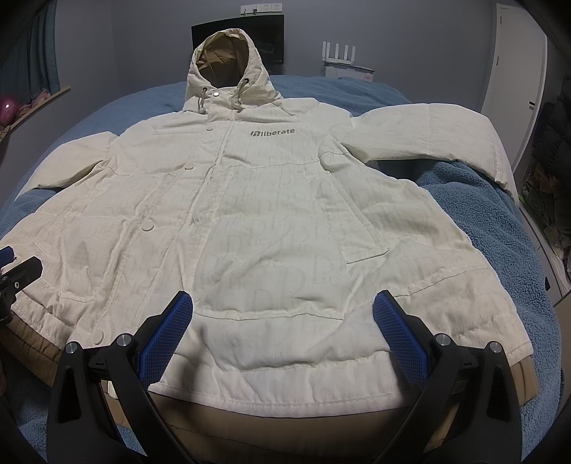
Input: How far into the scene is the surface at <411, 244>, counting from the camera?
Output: About 5.6 inches from the camera.
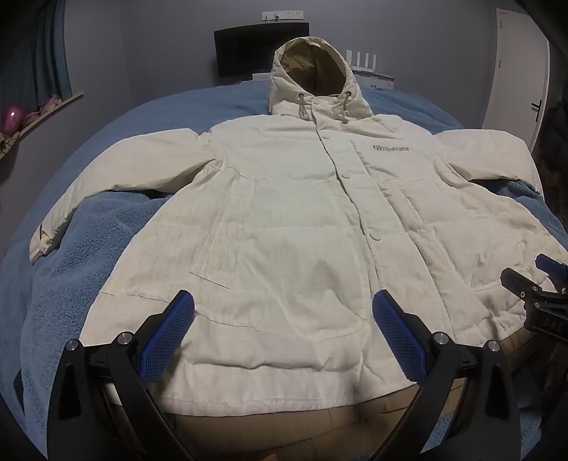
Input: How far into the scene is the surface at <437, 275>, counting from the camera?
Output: About 6.9 inches from the camera.
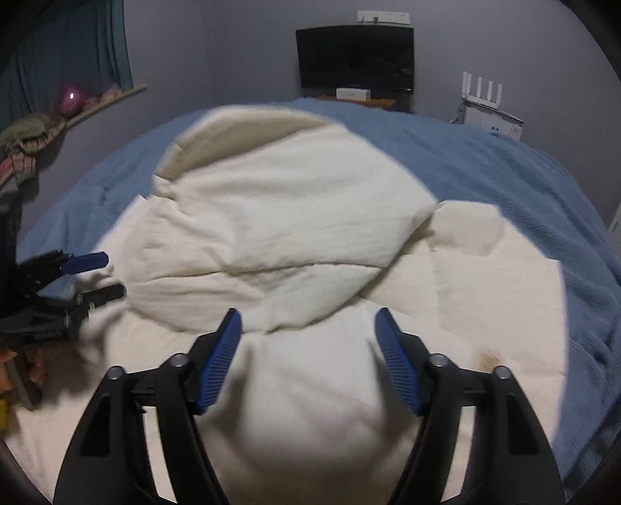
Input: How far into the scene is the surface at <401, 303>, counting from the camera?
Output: About 6.7 inches from the camera.
